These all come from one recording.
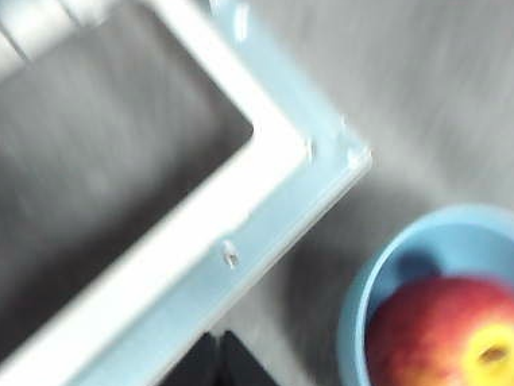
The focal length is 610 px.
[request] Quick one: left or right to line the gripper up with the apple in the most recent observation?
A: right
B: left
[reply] A: right
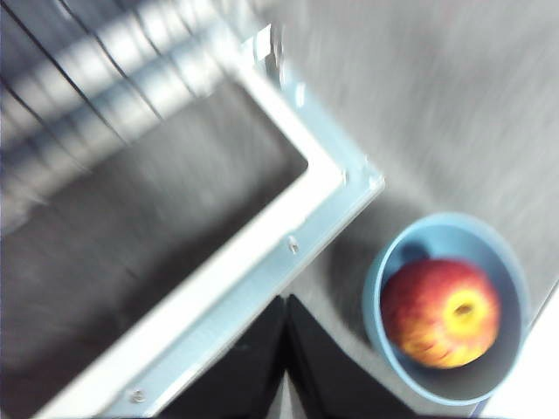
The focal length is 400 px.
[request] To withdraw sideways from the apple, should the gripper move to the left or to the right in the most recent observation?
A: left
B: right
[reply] A: left
